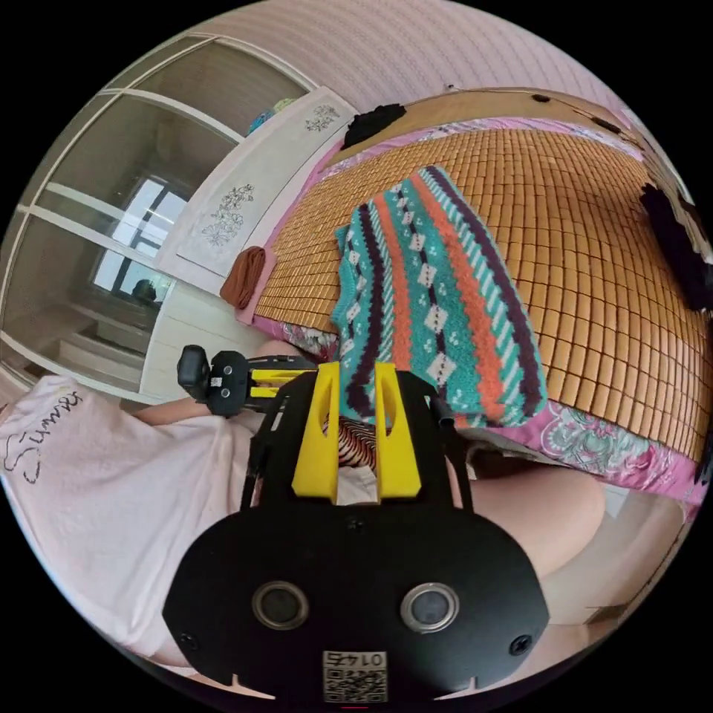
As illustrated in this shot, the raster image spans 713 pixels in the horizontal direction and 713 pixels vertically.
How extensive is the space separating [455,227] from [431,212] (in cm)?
6.3

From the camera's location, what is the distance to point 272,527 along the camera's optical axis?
0.139 ft

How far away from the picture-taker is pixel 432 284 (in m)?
0.259

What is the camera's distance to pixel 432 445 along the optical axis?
71 mm

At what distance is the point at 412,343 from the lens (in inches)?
10.57

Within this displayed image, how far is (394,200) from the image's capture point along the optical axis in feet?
1.129

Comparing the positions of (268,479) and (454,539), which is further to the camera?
(268,479)

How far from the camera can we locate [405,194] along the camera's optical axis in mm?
325

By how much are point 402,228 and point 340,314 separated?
19.4 cm

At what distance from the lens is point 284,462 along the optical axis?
0.066 metres

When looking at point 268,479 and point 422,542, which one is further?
point 268,479

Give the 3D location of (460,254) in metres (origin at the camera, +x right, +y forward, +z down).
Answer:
(0.132, 0.231, -0.140)

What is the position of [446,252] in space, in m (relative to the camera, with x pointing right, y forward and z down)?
(0.119, 0.245, -0.149)

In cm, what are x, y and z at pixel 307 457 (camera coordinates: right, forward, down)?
(-1.8, 6.8, 3.3)

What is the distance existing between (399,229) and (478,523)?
39.9 centimetres

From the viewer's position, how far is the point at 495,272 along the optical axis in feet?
0.670

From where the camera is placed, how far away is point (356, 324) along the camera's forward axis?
350 millimetres

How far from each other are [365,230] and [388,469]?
44.6 centimetres

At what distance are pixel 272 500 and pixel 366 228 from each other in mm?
465

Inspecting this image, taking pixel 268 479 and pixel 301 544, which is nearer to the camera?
pixel 301 544

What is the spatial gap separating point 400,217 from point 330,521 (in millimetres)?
423
